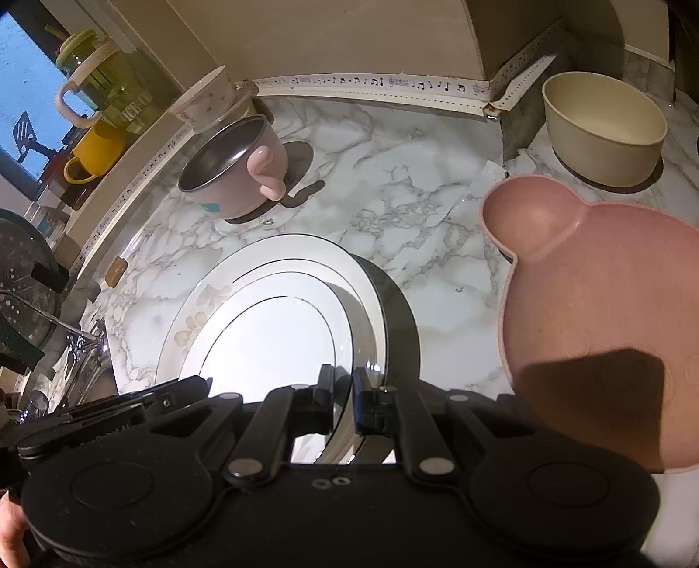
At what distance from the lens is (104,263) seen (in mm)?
480

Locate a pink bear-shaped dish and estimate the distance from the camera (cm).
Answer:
(602,306), 15.4 cm

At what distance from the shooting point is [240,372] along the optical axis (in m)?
0.205

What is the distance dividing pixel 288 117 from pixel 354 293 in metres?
0.377

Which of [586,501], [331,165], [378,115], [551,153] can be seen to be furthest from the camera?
[331,165]

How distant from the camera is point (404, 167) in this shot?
0.934 ft

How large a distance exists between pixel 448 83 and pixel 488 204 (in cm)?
11.6

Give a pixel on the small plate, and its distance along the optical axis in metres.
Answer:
[271, 349], 0.201 metres

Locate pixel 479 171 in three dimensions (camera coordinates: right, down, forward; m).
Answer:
(0.116, -0.106, 0.245)

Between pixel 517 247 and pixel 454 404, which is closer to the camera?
pixel 454 404

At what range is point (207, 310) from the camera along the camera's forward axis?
261 mm

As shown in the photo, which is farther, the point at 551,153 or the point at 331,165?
the point at 331,165

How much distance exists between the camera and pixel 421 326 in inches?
8.21

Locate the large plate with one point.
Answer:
(192,315)

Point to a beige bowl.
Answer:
(602, 127)

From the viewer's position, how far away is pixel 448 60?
0.193 meters

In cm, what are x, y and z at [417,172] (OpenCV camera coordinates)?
(6.8, -11.3, 27.5)

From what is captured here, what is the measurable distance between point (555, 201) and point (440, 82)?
0.137 m

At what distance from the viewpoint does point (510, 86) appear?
19.9cm

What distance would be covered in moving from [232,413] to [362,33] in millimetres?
303

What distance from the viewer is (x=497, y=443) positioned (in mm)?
61
